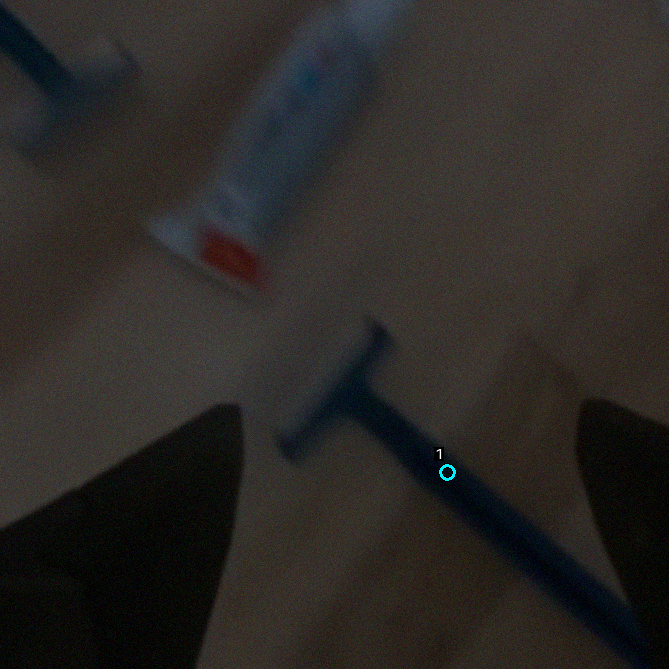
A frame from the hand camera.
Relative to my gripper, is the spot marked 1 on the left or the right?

Right

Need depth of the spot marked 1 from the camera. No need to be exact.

Approximately 17 centimetres

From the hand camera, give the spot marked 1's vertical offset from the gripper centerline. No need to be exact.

5 centimetres down

